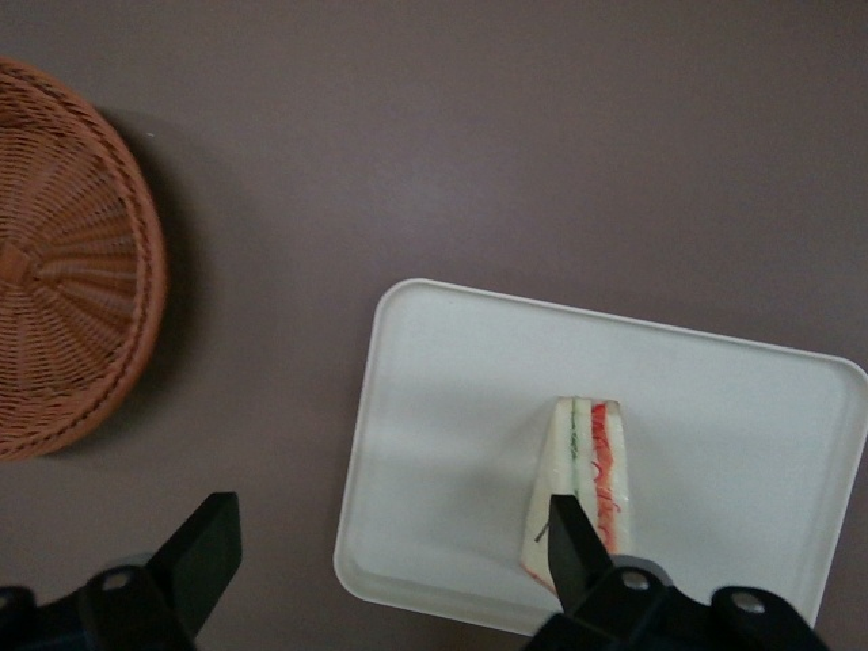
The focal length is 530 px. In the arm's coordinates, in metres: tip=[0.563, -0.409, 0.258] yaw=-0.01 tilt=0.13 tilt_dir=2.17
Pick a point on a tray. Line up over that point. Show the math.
Tray: pixel (448, 407)
Where the gripper would land: (444, 380)
Offset right in the image ≈ 0.002 m
Offset up in the image ≈ -0.021 m
Image right, in the arm's axes = (cos(yaw), sin(yaw)) = (cos(-0.01), sin(-0.01)) = (1.000, -0.010)
Image up, in the arm's axes = (-sin(yaw), cos(yaw)) = (0.010, 1.000)
Move = offset right × image right + offset up × image up = 0.002 × (1.000, -0.010) + (-0.021) × (0.010, 1.000) = (0.002, -0.021) m
New position = tip + move = (0.563, -0.409) + (0.002, -0.021) = (0.565, -0.430) m
Length of the move = √(0.002² + (-0.021)²) = 0.021 m
Lined up already (within 0.02 m)? 0.021 ≥ 0.02, so no
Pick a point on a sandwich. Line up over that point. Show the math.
Sandwich: pixel (586, 469)
Where the gripper would land: (444, 380)
Offset right in the image ≈ 0.105 m
Offset up in the image ≈ -0.062 m
Image right, in the arm's axes = (cos(yaw), sin(yaw)) = (cos(-0.01), sin(-0.01)) = (1.000, -0.010)
Image up, in the arm's axes = (-sin(yaw), cos(yaw)) = (0.010, 1.000)
Move = offset right × image right + offset up × image up = 0.105 × (1.000, -0.010) + (-0.062) × (0.010, 1.000) = (0.104, -0.063) m
New position = tip + move = (0.563, -0.409) + (0.104, -0.063) = (0.667, -0.472) m
Length of the move = √(0.104² + (-0.063)²) = 0.122 m
Lined up already (within 0.02 m)? 0.122 ≥ 0.02, so no
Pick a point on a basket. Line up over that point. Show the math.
Basket: pixel (69, 257)
Where the gripper would land: (444, 380)
Offset right in the image ≈ -0.295 m
Offset up in the image ≈ 0.100 m
Image right, in the arm's axes = (cos(yaw), sin(yaw)) = (cos(-0.01), sin(-0.01)) = (1.000, -0.010)
Image up, in the arm's axes = (-sin(yaw), cos(yaw)) = (0.010, 1.000)
Move = offset right × image right + offset up × image up = -0.295 × (1.000, -0.010) + 0.100 × (0.010, 1.000) = (-0.294, 0.103) m
New position = tip + move = (0.563, -0.409) + (-0.294, 0.103) = (0.269, -0.306) m
Length of the move = √((-0.294)² + 0.103²) = 0.312 m
Lined up already (within 0.02 m)? 0.312 ≥ 0.02, so no
